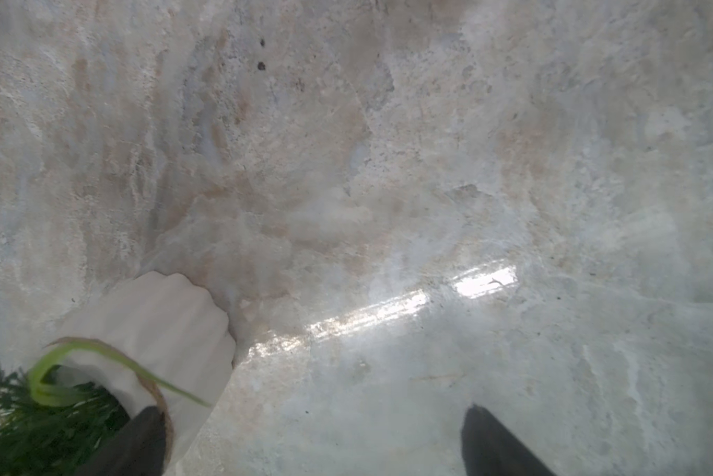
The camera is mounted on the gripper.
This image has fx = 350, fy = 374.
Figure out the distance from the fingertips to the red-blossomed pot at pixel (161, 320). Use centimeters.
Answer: 14cm
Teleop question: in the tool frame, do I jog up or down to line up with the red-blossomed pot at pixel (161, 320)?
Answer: down
